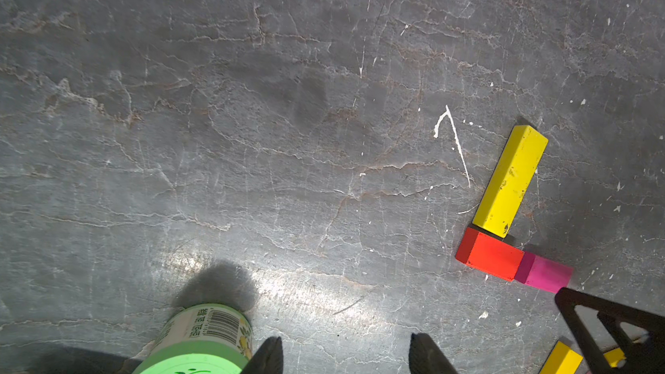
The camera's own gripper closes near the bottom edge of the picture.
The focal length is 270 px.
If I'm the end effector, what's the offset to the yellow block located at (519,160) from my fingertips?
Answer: 14.6 centimetres right, 1.6 centimetres up and 15.5 centimetres forward to get there.
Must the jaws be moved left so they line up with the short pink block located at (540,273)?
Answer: no
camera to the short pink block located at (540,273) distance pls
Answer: It's about 25.3 centimetres away.
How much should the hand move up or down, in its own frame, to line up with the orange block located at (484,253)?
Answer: The up/down move of the end effector in its own frame that lines it up with the orange block located at (484,253) is 5.3 centimetres down.
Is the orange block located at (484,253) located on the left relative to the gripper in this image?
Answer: no
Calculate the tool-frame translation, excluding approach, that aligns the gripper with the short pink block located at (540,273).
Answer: To line the gripper up with the short pink block located at (540,273) in its own frame, it should move 18.3 centimetres right and 8.2 centimetres down.
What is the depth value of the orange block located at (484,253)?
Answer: 23.1 centimetres, roughly.
